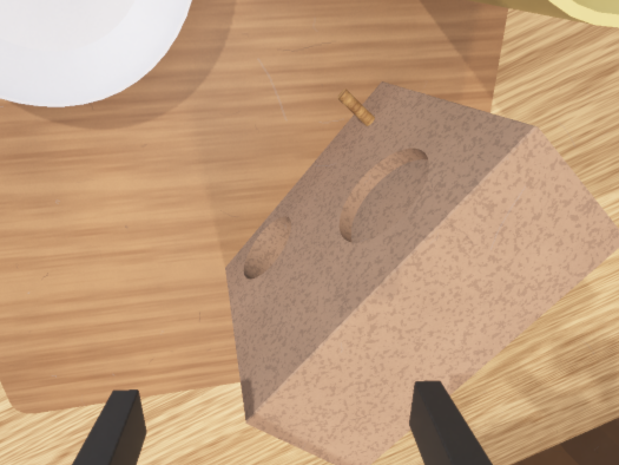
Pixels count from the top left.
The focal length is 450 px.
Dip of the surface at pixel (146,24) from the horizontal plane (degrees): 29 degrees
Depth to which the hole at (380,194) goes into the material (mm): 7 millimetres
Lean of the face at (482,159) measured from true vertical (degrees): 0 degrees
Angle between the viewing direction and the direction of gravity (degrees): 27 degrees
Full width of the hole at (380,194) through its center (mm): 43 millimetres
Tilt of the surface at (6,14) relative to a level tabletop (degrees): 0 degrees
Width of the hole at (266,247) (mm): 37 millimetres
